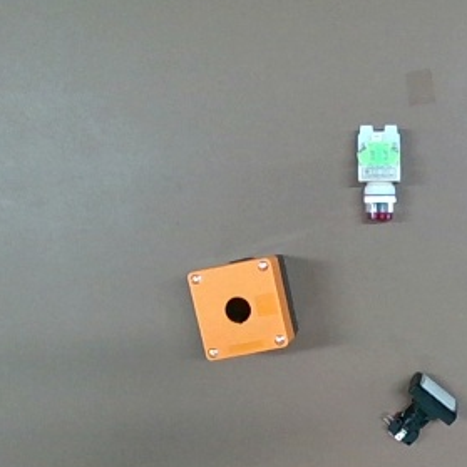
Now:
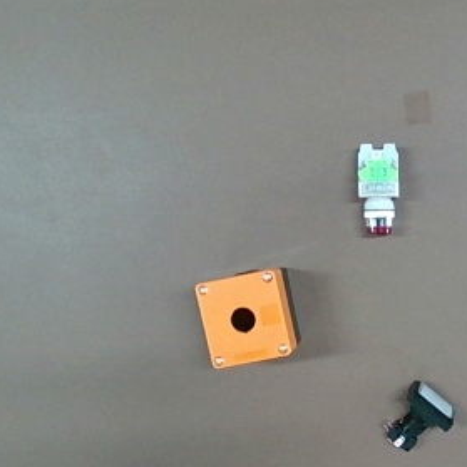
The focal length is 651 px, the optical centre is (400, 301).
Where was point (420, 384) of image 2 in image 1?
[423, 376]
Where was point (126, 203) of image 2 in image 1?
[115, 187]
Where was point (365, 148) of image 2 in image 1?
[365, 130]
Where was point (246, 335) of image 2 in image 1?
[241, 326]
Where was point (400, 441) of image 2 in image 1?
[402, 434]
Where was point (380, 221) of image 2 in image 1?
[381, 207]
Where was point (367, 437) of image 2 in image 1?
[367, 430]
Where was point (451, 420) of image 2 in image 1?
[454, 414]
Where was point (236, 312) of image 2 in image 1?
[231, 301]
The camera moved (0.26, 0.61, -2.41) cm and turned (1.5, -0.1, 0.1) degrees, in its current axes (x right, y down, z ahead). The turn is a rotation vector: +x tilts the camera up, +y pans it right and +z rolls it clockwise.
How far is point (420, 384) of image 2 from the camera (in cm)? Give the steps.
In image 1: (423, 376)
Lens distortion: small
Without the rotation = (423, 376) rotated by (-1.5, 0.1, -0.1) degrees = (424, 393)
Parallax in y = 393 - 384 = 9 px, too small to triangulate
Depth ≈ 62.2 cm
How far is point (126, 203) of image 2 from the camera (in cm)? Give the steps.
In image 1: (115, 187)
Lens distortion: small
Without the rotation = (115, 187) rotated by (-1.5, 0.1, -0.1) degrees = (117, 205)
Parallax in x = 117 - 126 = -9 px, too small to triangulate
Depth ≈ 61.8 cm
